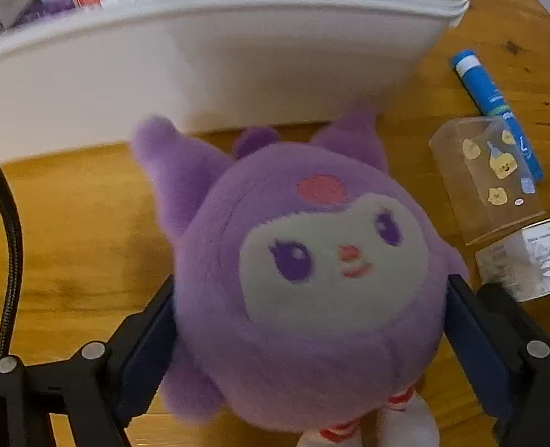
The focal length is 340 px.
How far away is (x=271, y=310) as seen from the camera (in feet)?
0.26

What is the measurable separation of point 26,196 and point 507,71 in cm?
33.5

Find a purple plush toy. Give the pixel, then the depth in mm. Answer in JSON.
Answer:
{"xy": [309, 254], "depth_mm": 83}

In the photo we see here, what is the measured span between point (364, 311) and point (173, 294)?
54 millimetres

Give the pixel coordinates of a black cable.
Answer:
(4, 205)

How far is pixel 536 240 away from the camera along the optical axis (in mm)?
113

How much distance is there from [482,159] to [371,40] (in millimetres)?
82

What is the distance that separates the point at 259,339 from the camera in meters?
0.08

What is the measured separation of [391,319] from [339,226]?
27mm

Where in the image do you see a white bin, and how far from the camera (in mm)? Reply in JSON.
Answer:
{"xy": [197, 55], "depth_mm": 107}

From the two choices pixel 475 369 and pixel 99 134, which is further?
pixel 99 134

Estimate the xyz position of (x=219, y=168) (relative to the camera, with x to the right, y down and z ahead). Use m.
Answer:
(-0.018, -0.017, 0.107)

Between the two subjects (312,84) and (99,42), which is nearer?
(99,42)

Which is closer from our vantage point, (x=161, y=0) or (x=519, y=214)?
(x=161, y=0)

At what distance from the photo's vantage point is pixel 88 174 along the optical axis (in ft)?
0.51

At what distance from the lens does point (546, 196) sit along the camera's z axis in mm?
164

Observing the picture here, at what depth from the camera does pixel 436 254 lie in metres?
0.09

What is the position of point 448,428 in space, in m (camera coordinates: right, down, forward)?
(0.075, 0.097, 0.120)

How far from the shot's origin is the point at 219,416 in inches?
4.90

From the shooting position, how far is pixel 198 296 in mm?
85
